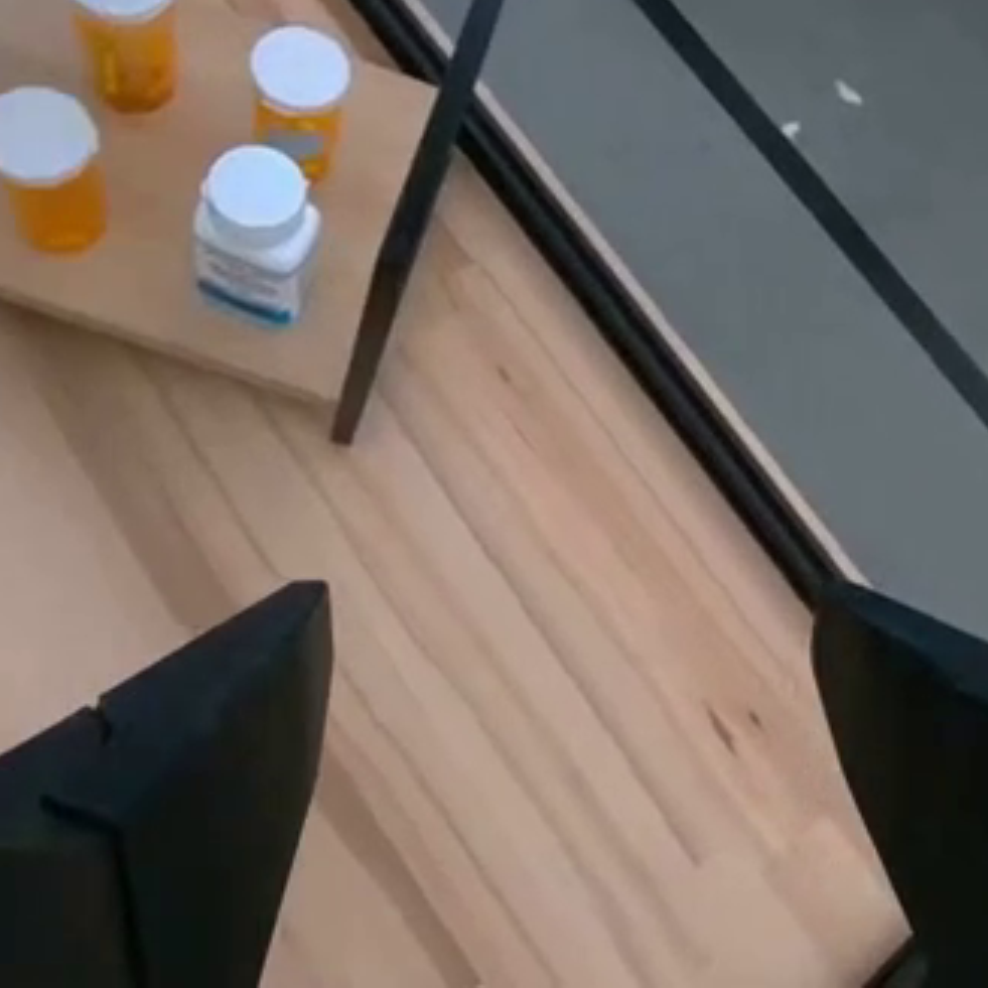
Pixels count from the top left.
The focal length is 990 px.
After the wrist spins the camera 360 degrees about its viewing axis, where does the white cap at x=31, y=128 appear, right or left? Left
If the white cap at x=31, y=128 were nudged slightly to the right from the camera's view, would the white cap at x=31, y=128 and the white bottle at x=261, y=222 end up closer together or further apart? Closer together
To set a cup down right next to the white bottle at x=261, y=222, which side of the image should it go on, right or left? Left
